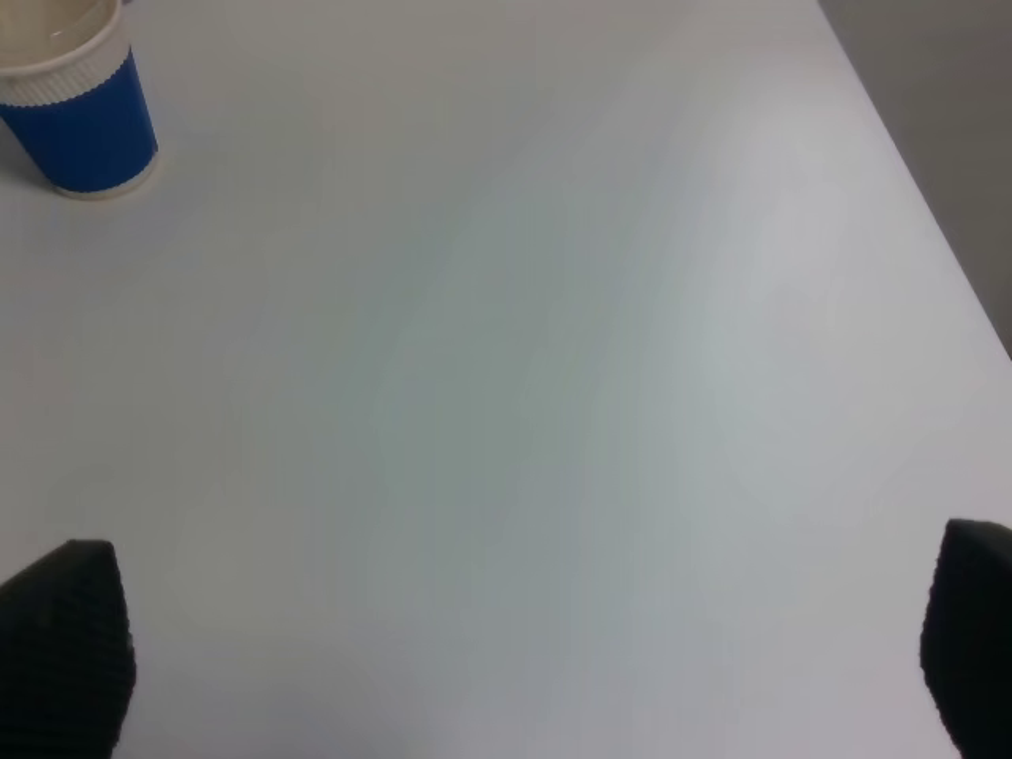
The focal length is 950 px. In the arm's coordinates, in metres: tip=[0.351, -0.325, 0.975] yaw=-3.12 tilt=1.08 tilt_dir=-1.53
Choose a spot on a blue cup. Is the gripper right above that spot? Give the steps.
Blue cup: pixel (70, 103)
Spot straight below the gripper: below the image
Gap right in the image ~ -0.198 m
Gap up in the image ~ 0.315 m
Image right, in the arm's axes = (cos(yaw), sin(yaw)) = (cos(-3.12), sin(-3.12)) = (-1.000, -0.022)
Image up, in the arm's axes = (-sin(yaw), cos(yaw)) = (0.022, -1.000)
Move = gap right * image right + gap up * image up = -0.198 * (-1.000, -0.022) + 0.315 * (0.022, -1.000) = (0.205, -0.311) m
New position = tip + move = (0.351, -0.325) + (0.205, -0.311) = (0.556, -0.636) m
Length of the move = sqrt(0.205**2 + (-0.311)**2) = 0.372 m
Lined up (within 0.02 m)? 0.372 >= 0.02, so no
